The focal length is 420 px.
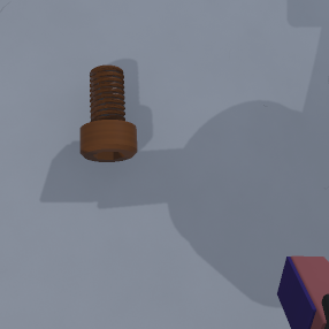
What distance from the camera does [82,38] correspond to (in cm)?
25.5

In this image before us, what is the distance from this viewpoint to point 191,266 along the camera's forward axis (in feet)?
0.800

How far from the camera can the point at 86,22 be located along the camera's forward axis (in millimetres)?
259

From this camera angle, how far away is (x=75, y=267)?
0.723 feet

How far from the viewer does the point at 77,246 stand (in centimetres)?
22.3

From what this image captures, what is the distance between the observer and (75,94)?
0.244m

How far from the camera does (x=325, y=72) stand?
0.316 metres

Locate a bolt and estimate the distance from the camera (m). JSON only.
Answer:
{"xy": [106, 119], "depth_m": 0.223}

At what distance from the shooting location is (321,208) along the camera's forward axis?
28.5 centimetres

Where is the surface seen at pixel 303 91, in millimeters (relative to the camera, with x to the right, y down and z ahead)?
(94, -50, 305)

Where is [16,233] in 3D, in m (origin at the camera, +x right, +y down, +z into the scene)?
(-0.077, 0.036, 0.214)
